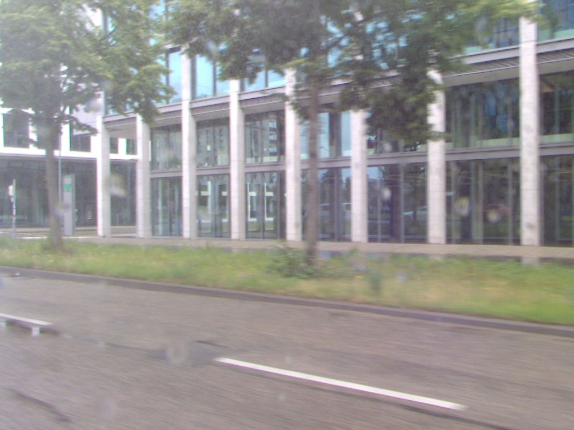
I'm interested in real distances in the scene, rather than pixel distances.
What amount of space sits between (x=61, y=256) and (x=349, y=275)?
28.6ft

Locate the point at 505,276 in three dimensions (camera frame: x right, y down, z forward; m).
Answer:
(4.78, 1.30, 10.92)

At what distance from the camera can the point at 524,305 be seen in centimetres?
729

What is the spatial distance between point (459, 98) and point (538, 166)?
637 cm

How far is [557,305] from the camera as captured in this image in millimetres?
7110

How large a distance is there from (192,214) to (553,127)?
19.2 meters

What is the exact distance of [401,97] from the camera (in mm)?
10893

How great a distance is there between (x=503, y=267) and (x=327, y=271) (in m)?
4.62

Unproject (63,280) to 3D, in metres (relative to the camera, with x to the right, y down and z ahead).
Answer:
(-4.97, 1.41, 12.64)

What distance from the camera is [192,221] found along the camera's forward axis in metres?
30.2

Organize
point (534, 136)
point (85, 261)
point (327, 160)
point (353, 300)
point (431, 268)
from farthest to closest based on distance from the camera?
point (327, 160), point (534, 136), point (85, 261), point (431, 268), point (353, 300)

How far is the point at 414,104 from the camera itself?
439 inches

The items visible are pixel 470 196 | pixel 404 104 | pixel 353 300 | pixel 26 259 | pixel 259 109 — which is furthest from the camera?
pixel 259 109

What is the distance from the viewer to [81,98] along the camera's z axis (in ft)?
52.3

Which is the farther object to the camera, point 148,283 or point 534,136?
point 534,136

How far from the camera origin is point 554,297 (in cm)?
756

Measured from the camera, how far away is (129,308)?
854cm

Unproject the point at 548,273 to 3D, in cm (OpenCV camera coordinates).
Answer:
(567, 122, 1070)

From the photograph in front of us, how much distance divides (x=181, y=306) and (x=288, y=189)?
16.9m

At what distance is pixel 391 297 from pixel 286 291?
6.61ft

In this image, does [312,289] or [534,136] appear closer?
[312,289]

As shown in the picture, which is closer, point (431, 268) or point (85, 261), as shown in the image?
point (431, 268)

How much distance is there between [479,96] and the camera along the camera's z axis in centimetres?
2113
